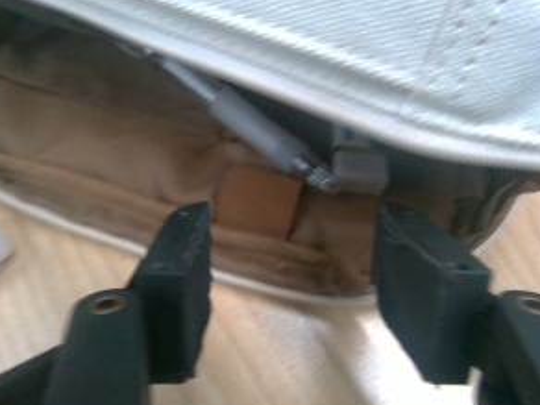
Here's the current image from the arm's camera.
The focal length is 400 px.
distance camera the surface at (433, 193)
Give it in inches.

5.5 in

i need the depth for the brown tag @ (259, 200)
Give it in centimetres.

13.2 cm

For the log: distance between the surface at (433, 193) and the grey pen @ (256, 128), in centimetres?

6.5 cm

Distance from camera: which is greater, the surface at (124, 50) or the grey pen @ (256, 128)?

The surface at (124, 50)

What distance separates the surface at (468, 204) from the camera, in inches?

5.4 in

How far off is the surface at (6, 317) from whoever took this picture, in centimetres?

12.8 cm

